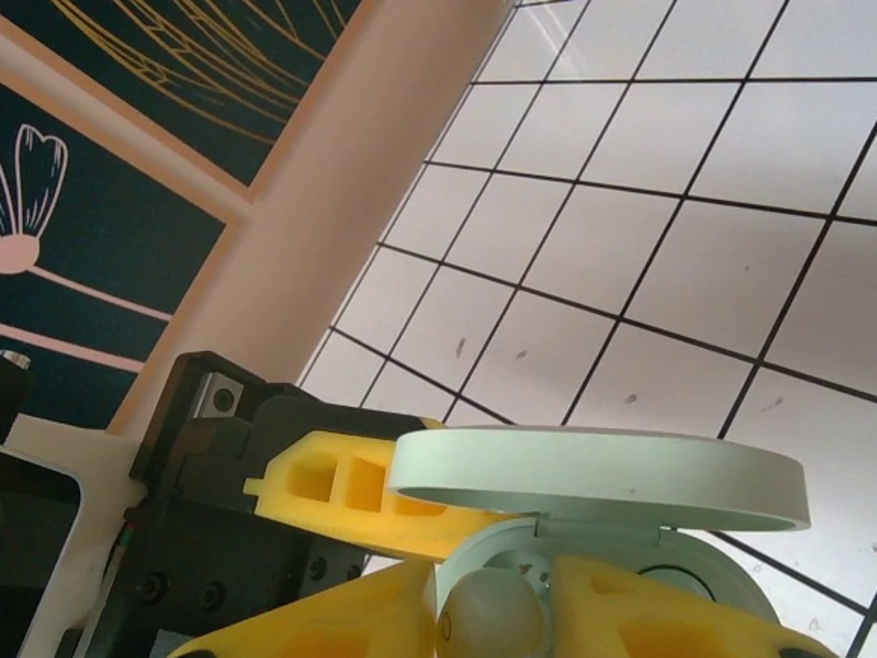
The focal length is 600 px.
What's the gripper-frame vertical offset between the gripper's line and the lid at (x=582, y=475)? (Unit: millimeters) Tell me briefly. 28 mm up.
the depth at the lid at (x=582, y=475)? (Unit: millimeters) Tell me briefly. 74 mm.
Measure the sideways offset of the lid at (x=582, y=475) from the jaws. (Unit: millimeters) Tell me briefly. Close to 10 mm to the right.
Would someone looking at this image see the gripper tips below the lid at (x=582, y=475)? Yes.
